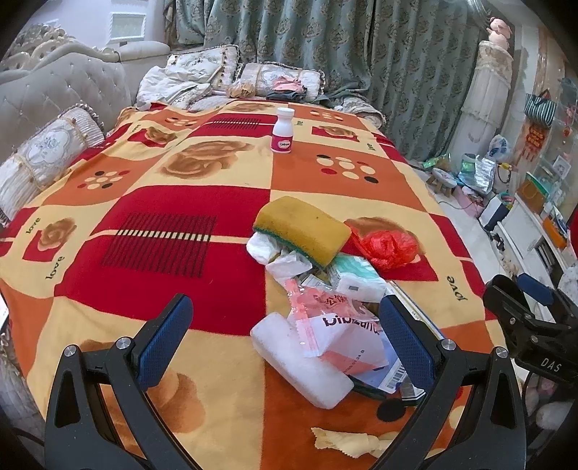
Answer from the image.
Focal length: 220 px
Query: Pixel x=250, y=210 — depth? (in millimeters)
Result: about 333 mm
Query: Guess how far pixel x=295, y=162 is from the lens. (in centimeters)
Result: about 46.0 cm
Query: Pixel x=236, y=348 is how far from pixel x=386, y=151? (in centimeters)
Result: about 68.8 cm
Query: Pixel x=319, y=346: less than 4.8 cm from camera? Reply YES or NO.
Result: NO
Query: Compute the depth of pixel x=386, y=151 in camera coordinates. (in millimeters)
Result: about 629 mm
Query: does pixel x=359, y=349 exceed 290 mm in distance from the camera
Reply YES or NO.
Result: NO
